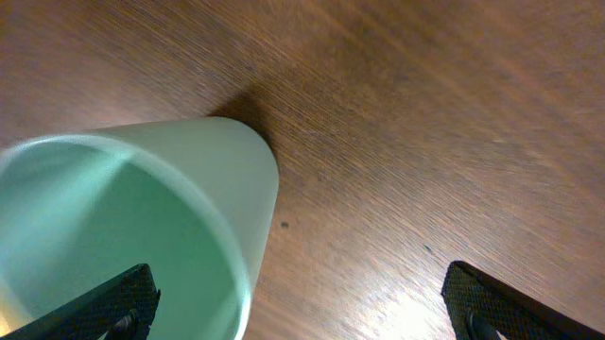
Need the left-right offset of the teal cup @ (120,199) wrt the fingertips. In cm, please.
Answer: Just about 7.8 centimetres to the left.
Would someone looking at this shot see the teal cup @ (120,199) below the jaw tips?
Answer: No.
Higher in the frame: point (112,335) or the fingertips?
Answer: The fingertips are higher in the frame.
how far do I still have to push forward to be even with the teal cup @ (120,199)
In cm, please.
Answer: The teal cup @ (120,199): 4.2 centimetres.
